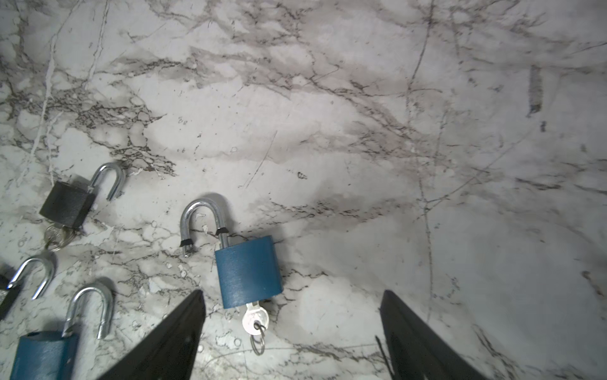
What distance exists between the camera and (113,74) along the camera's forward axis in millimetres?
215

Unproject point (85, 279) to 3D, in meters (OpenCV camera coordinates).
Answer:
(-0.173, 0.076, 0.176)

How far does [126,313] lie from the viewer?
16.8cm

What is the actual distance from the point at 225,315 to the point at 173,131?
155mm

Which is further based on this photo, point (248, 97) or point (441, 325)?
point (248, 97)

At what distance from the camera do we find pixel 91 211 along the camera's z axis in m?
0.19

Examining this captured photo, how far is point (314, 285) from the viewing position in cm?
16.1

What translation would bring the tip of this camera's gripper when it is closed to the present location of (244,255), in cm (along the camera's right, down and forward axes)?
(-3.5, -0.1, 5.9)

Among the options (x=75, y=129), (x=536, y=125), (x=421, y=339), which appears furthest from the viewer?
(x=75, y=129)

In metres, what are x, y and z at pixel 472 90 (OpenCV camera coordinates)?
(0.152, -0.073, 0.181)

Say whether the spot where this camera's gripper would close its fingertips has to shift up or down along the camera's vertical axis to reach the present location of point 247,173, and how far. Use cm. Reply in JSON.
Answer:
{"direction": "up", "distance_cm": 5.8}

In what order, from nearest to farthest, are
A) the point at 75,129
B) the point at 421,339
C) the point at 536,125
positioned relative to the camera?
the point at 421,339, the point at 536,125, the point at 75,129

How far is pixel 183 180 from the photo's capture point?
0.19 metres

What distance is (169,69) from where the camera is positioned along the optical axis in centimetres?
21.1

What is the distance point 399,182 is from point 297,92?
0.12 metres

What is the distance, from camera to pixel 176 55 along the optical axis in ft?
0.70

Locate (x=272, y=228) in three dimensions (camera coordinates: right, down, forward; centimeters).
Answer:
(-1.8, 3.5, 17.2)

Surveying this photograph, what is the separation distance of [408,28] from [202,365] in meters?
0.32

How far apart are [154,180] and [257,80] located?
0.13 m

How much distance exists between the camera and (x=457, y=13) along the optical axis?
0.646ft

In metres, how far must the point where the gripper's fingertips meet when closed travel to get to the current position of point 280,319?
0.08

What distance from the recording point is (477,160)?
0.555 feet

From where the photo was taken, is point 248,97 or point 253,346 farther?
point 248,97

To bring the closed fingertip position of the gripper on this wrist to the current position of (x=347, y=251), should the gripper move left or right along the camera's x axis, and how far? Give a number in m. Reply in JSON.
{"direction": "right", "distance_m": 0.042}

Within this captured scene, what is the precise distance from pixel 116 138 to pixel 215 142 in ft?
0.32

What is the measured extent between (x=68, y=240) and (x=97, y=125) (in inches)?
3.98
